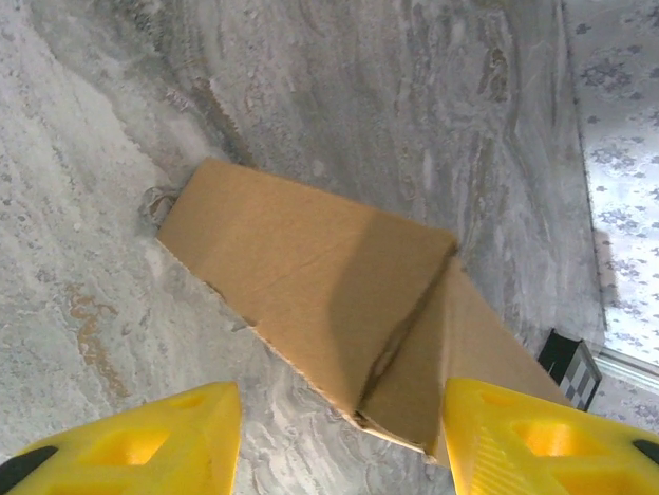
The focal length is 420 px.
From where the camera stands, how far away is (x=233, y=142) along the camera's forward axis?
0.231 m

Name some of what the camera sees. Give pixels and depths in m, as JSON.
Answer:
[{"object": "paper box", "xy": [307, 261], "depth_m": 0.132}]

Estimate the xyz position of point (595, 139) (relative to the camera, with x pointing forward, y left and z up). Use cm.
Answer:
(51.4, -33.6, 13.7)

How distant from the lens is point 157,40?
0.195m

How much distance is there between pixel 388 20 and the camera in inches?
11.01

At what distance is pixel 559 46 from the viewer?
1.421 ft

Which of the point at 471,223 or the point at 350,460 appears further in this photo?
the point at 471,223

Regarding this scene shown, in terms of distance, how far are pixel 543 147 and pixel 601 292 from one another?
0.412 m

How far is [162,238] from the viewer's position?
0.685 ft

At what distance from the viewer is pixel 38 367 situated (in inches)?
7.68

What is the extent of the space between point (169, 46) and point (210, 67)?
2.2 centimetres

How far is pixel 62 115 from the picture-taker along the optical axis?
17.8 cm

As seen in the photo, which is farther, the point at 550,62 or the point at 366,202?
the point at 550,62

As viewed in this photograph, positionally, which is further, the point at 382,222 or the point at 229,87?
the point at 229,87

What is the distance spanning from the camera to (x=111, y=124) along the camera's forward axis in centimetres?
19.1

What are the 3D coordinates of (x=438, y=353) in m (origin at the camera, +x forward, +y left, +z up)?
(0.100, -0.027, -0.026)

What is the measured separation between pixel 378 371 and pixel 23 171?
17.1 cm

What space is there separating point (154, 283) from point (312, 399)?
159 mm
